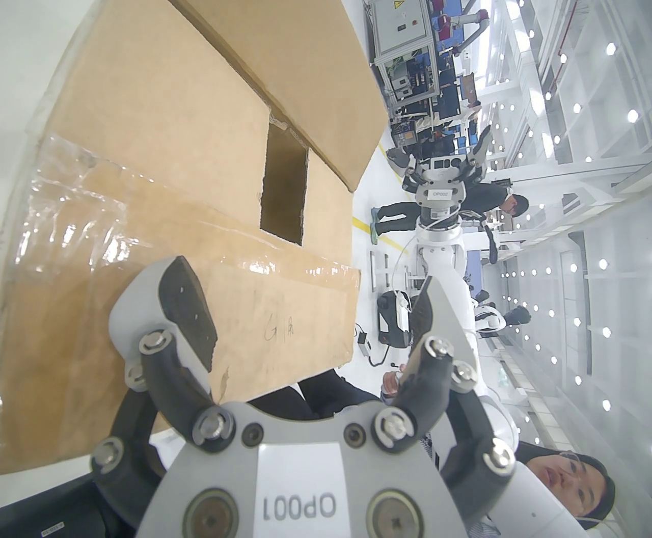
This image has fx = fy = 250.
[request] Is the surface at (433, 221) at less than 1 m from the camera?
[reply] yes
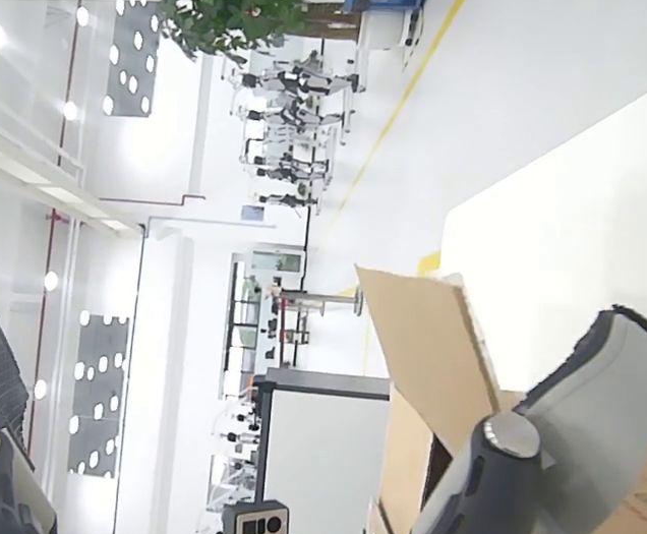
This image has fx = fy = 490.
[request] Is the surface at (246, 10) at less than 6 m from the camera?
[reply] yes
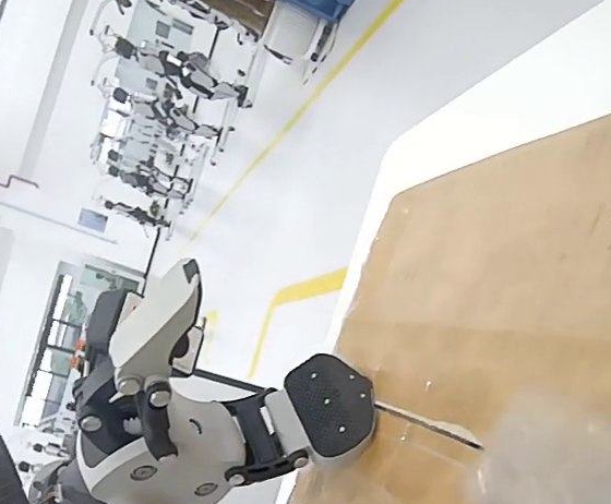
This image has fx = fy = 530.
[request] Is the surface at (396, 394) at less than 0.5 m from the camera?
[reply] yes
